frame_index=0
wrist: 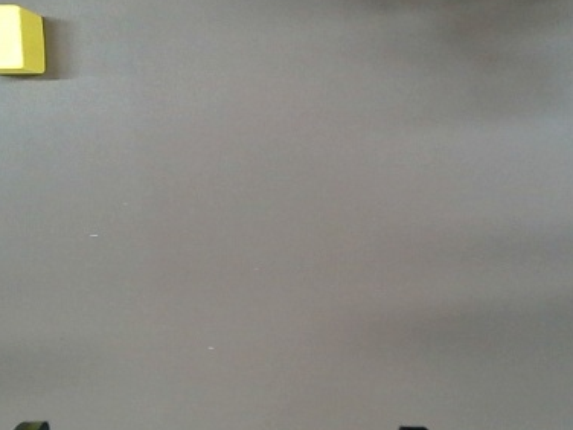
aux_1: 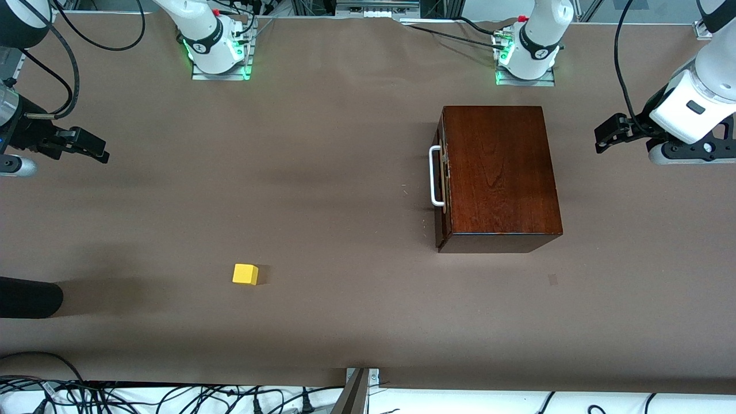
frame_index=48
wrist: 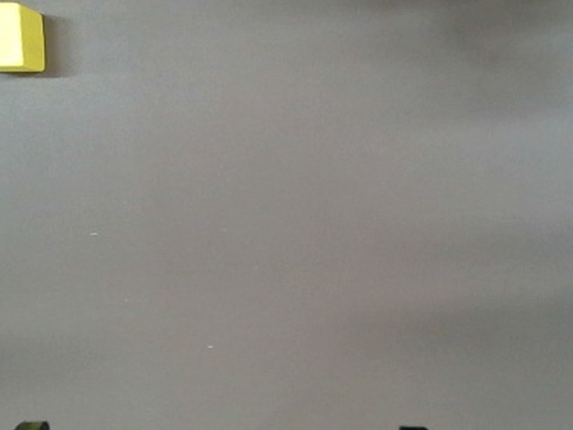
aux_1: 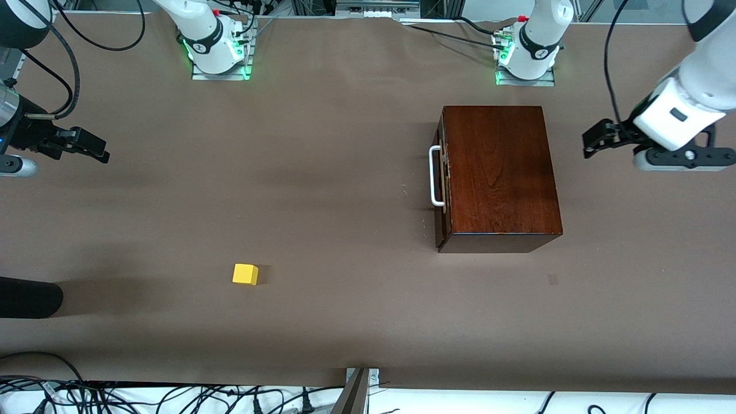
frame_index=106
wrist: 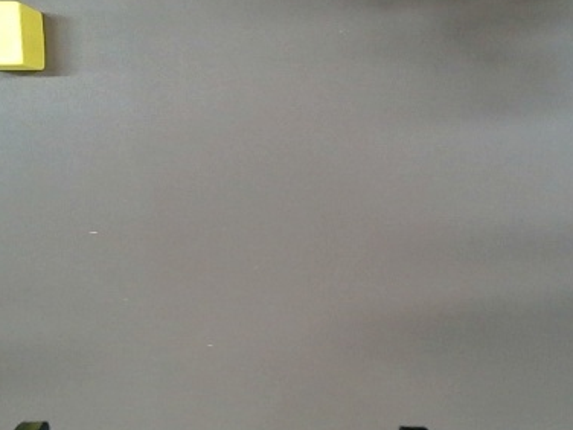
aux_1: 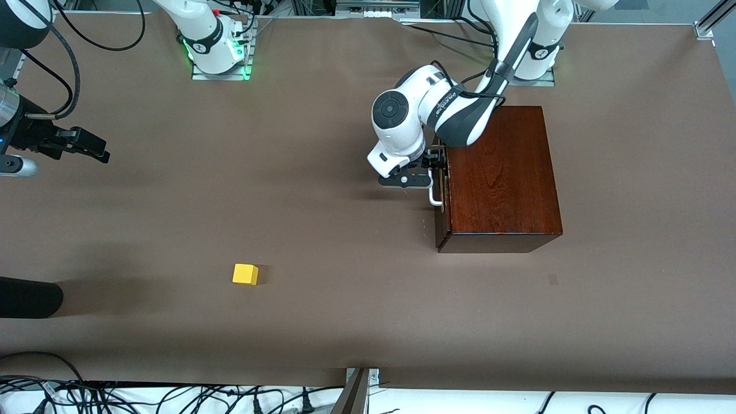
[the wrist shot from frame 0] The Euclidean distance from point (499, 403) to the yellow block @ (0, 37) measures 55.5 centimetres.
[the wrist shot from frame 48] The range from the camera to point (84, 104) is 52.2 centimetres.
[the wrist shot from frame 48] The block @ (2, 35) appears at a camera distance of 46.2 centimetres.
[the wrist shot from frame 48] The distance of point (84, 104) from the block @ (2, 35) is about 8.7 centimetres.
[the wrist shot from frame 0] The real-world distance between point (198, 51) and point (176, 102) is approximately 4.9 centimetres.
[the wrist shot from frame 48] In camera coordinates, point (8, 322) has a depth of 55.3 centimetres.
